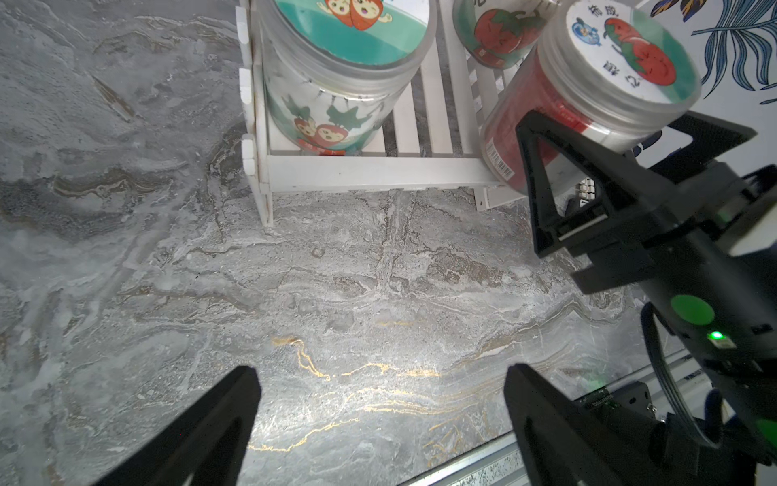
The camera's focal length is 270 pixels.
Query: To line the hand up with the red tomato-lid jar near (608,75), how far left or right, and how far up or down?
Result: Right: 118 millimetres, up: 91 millimetres
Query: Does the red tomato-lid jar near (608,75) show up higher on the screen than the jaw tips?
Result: Yes
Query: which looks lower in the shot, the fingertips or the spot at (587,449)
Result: The spot at (587,449)
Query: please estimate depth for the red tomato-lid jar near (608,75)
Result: About 141 millimetres
